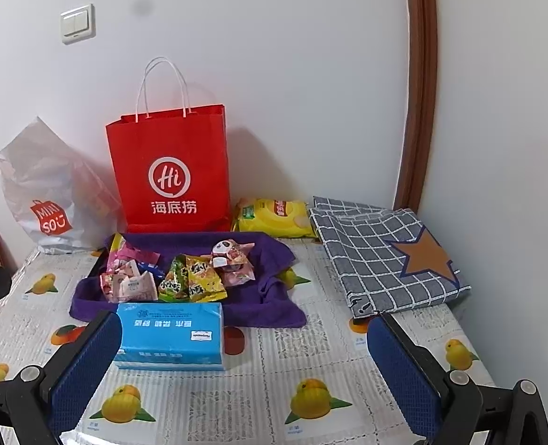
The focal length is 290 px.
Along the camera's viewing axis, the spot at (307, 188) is 0.716 metres out.
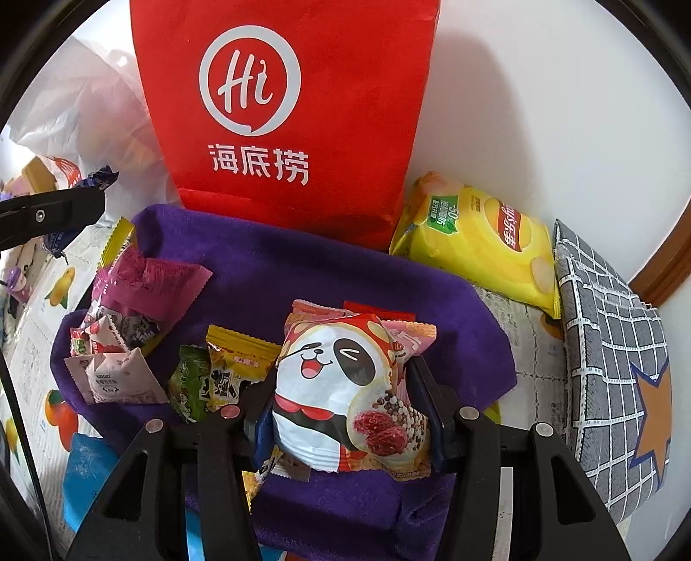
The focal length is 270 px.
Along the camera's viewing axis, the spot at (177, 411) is 0.136 metres out.
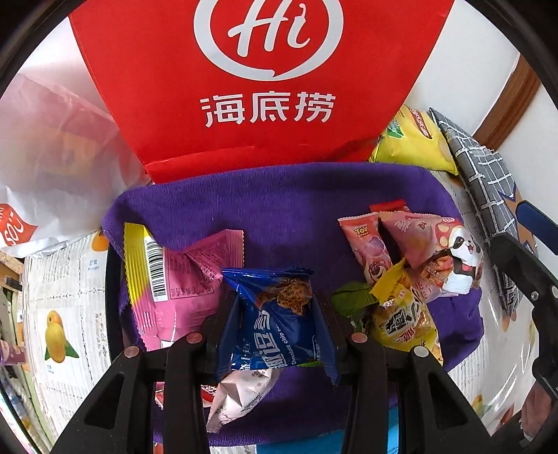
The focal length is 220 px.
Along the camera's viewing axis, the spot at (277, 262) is 0.177 metres out.
